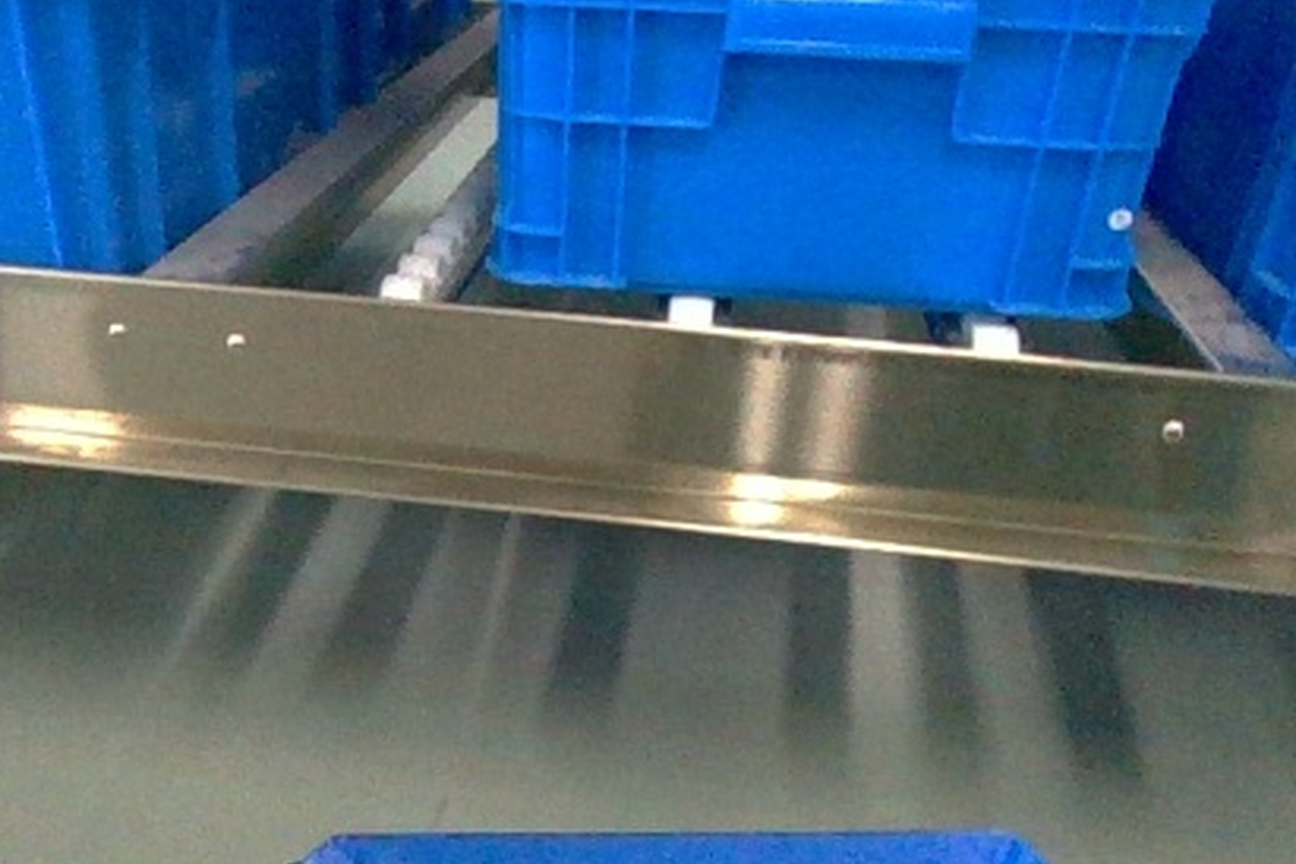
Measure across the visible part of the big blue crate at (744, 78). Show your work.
True size ~ 30.8 cm
Opposite edges: (503, 63), (1167, 105)
Apparent size = sqrt((1167 - 503)**2 + (105 - 63)**2) = 665 px
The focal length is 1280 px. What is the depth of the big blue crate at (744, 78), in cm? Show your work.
Depth = focal length * true size / apparent size = 1280 * 30.8 / 665 = 59.3 cm
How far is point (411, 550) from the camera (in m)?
1.05
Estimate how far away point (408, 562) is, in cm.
104.1
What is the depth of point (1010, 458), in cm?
57.8
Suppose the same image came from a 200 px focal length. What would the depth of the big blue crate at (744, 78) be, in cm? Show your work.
Depth = focal length * true size / apparent size = 200 * 30.8 / 665 = 9.3 cm
